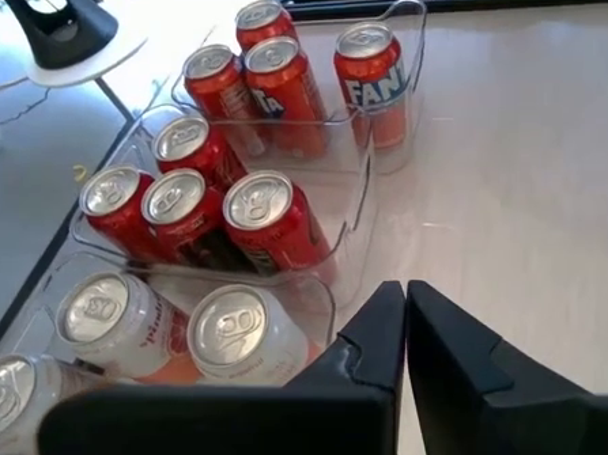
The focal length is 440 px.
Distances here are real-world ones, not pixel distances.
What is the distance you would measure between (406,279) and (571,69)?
0.324 m

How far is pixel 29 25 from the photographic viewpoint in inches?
48.51

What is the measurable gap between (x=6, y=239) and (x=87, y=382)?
201.1 centimetres

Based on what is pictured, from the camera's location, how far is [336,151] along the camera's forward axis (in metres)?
0.512

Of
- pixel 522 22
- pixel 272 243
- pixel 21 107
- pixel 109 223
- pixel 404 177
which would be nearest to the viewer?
pixel 272 243

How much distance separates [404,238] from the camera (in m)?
0.422

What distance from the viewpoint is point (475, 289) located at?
372 mm

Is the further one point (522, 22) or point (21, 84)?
point (21, 84)

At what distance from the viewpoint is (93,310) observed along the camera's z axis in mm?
331

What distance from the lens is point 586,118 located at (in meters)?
0.432

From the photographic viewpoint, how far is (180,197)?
1.172 ft

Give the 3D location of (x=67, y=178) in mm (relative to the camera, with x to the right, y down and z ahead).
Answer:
(-1079, -225, 2131)

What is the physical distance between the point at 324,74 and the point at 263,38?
14.6cm

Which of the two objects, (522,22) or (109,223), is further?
(522,22)

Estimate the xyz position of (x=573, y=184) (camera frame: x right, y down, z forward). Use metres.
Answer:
(0.258, -0.042, 0.396)

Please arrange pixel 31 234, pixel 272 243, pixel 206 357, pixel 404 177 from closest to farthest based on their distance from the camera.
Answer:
pixel 206 357, pixel 272 243, pixel 404 177, pixel 31 234

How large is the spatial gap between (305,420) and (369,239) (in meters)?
0.404

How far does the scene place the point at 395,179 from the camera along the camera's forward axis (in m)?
0.464

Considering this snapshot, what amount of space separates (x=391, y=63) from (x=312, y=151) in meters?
0.138

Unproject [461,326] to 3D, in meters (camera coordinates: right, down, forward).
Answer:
(0.028, 0.018, 0.075)

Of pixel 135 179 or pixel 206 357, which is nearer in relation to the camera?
pixel 206 357

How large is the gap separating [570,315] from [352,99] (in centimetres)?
27.9

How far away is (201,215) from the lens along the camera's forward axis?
353mm
